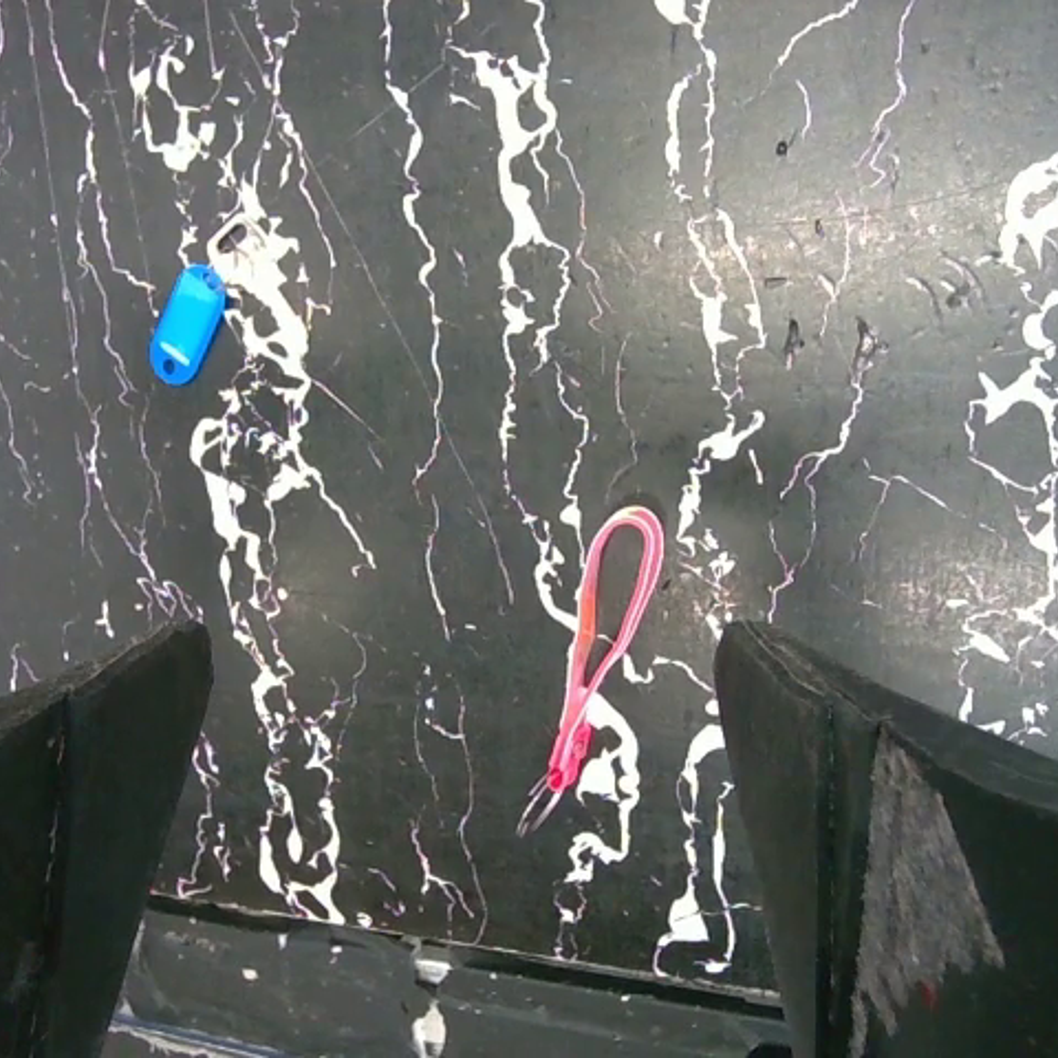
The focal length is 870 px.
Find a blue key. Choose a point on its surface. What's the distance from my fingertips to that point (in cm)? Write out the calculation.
Where the fingertips would meet: at (461, 635), depth ≈ 14.9 cm
Blue key: at (195, 307), depth ≈ 32.4 cm
Ahead = object depth − fingertip depth = 32.4 − 14.9 = 17.5 cm
Right of the fingertips ≈ -11.0 cm
Down from the fingertips ≈ -10.3 cm
Total distance = √(ahead² + right² + down²) = √(17.5² + (-11.0)² + (-10.3)²) = 23.1 cm
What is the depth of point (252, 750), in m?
0.363
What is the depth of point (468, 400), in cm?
30.4
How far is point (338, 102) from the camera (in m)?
0.298
